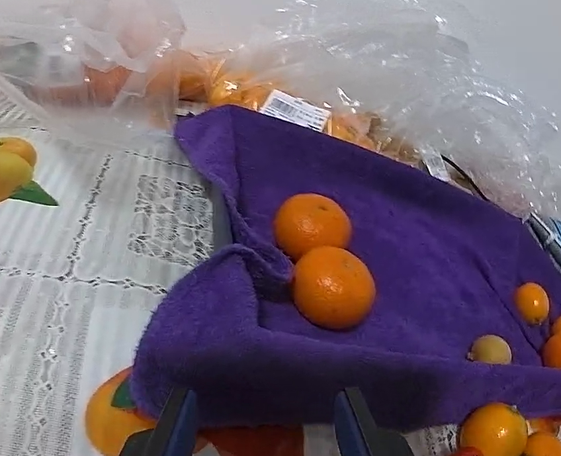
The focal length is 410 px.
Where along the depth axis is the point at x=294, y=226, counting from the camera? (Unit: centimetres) It's roughly 20.8 centimetres from the lens.
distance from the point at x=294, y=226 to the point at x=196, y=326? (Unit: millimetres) Roughly 95 millimetres.
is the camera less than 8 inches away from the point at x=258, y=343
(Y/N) Y
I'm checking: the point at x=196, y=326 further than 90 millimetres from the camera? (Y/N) Y
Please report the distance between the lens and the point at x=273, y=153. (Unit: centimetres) Around 28.9 centimetres.
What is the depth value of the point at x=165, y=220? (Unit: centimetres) It's about 21.5 centimetres away.
